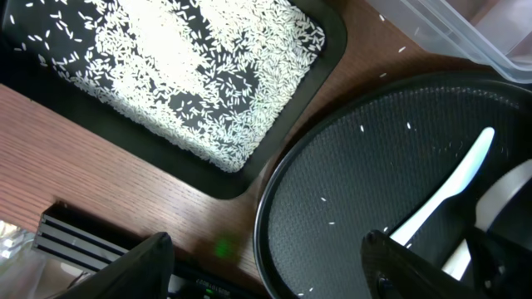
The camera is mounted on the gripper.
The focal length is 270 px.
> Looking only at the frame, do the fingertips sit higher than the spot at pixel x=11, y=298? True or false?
True.
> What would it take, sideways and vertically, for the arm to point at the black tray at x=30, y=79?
21.2 centimetres to the left and 2.4 centimetres up to line up with the black tray at x=30, y=79.
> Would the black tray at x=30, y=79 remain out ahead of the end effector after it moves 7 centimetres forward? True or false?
true
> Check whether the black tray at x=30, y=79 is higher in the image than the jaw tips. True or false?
True.
